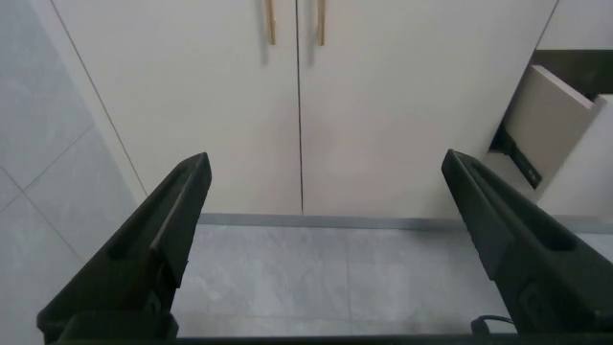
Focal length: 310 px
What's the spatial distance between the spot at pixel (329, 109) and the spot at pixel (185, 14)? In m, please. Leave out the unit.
0.287
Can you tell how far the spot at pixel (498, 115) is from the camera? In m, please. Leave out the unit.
0.592
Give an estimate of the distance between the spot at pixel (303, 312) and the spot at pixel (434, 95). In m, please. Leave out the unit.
0.562
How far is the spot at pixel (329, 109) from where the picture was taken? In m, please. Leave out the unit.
0.591
